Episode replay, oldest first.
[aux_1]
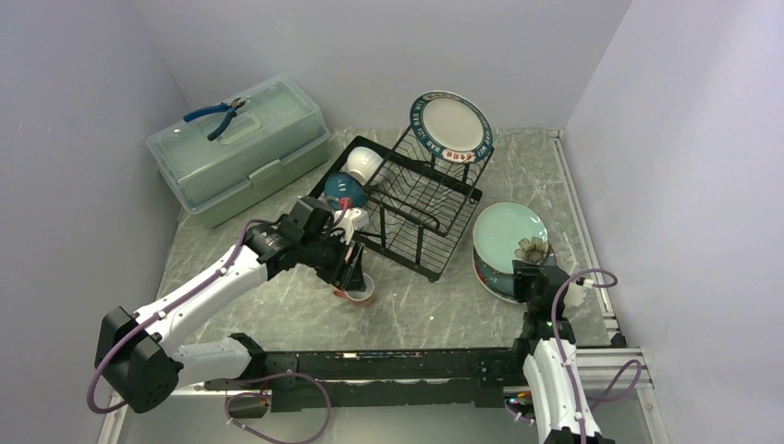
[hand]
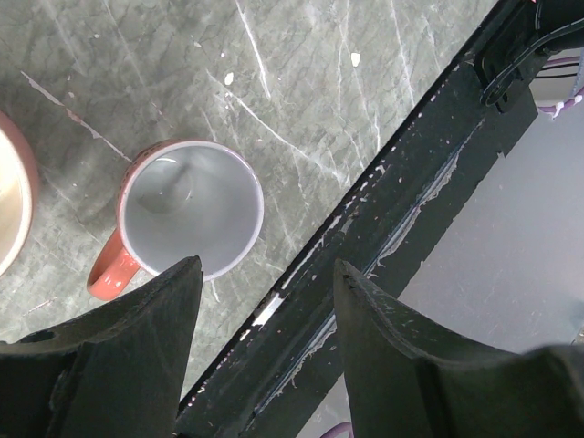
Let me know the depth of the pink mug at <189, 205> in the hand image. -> From the lens, the pink mug at <189, 205> in the hand image is about 10.3 in away.
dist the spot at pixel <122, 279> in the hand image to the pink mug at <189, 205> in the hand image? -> The spot at pixel <122, 279> in the hand image and the pink mug at <189, 205> in the hand image sit about 3.1 in from each other.
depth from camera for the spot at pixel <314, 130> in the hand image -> Measured from the camera, the spot at pixel <314, 130> in the hand image is 12.0 in away.
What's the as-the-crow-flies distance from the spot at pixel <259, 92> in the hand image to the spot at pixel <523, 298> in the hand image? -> In the real scene, the spot at pixel <259, 92> in the hand image and the spot at pixel <523, 298> in the hand image are separated by 17.2 in, point to point.
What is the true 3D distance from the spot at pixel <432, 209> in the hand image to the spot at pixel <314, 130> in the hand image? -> In the real scene, the spot at pixel <432, 209> in the hand image and the spot at pixel <314, 130> in the hand image are separated by 6.0 in, point to point.
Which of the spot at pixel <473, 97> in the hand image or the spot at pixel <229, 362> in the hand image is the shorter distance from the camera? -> Between the spot at pixel <473, 97> in the hand image and the spot at pixel <229, 362> in the hand image, the lens is nearest to the spot at pixel <229, 362> in the hand image.
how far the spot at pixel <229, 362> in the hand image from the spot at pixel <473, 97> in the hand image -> distance from the spot at pixel <229, 362> in the hand image to the spot at pixel <473, 97> in the hand image is roughly 13.0 in
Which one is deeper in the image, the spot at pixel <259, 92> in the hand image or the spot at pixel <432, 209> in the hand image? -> Comparing the spot at pixel <432, 209> in the hand image with the spot at pixel <259, 92> in the hand image, the object at greater depth is the spot at pixel <432, 209> in the hand image.
